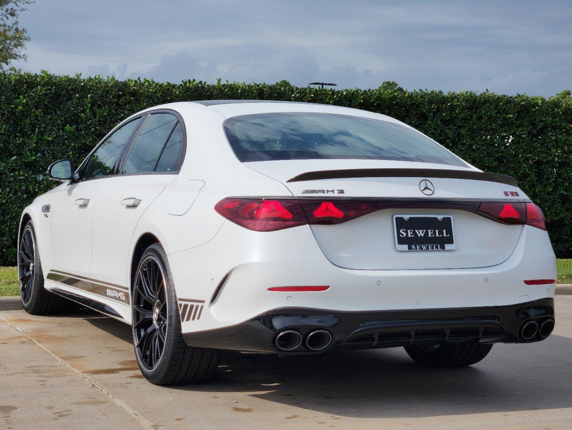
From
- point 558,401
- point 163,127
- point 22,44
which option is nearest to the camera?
point 558,401

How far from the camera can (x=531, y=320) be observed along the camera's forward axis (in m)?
4.09

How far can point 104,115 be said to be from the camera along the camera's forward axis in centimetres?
1089

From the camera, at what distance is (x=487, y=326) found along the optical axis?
400cm

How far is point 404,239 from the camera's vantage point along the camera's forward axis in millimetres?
3855

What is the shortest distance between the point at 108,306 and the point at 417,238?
8.07 ft

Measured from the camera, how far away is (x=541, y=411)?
4156 millimetres

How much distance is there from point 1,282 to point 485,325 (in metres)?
6.45

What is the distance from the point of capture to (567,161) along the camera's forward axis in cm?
1348

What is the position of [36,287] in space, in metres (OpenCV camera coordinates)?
(-2.33, 0.68, 7.08)

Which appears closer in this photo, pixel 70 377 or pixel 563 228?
pixel 70 377

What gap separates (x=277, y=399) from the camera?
14.3 feet

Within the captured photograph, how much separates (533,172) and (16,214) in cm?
853

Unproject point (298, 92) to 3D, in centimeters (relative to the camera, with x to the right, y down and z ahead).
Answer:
(19, -188, 1171)

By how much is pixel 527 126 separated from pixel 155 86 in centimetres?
651

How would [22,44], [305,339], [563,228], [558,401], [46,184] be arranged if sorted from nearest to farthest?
[305,339], [558,401], [46,184], [563,228], [22,44]

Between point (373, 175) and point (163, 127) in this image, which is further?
point (163, 127)

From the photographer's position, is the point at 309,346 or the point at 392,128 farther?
the point at 392,128

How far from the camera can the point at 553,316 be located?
4234mm

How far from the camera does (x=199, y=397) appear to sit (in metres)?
4.30

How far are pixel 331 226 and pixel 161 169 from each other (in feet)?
5.09

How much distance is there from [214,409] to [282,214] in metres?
1.16

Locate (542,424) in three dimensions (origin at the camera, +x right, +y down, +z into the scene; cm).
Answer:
(131, 107, 388)
